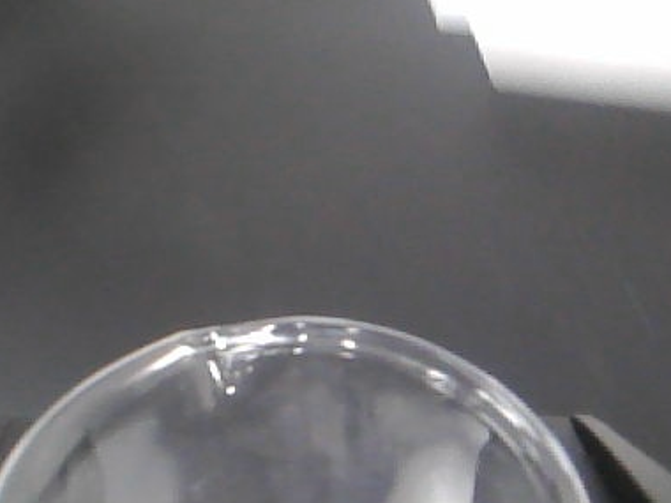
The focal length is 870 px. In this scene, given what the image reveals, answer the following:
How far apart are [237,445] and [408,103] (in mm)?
449

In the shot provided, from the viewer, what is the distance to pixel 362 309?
0.422m

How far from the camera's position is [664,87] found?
0.420 meters

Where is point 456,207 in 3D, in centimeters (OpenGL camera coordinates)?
(6.4, 2.3, -46.1)

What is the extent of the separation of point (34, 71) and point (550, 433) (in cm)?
69.2

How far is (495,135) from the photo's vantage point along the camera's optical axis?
497 mm

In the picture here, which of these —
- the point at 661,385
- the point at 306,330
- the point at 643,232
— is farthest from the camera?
the point at 643,232

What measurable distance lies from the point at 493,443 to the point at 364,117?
0.456 meters

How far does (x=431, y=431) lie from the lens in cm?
10.8

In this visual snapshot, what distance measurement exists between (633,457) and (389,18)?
56.8 cm

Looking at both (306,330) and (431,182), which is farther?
(431,182)

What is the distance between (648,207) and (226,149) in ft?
0.852

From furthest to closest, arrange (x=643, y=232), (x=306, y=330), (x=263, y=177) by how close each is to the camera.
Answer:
(x=263, y=177)
(x=643, y=232)
(x=306, y=330)

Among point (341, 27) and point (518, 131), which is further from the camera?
point (341, 27)

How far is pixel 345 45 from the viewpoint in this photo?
624 millimetres

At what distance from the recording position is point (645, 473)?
9.8 cm

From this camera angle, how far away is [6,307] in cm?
48.7

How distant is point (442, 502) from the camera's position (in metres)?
0.107

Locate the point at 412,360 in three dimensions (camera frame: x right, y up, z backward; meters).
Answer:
(0.010, -0.014, -0.110)

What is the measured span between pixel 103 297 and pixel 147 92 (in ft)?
0.730

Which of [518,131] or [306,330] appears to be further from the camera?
[518,131]

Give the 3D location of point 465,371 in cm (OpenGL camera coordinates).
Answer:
(1.6, -1.4, -10.6)

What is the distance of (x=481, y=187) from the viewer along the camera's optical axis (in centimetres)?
46.7
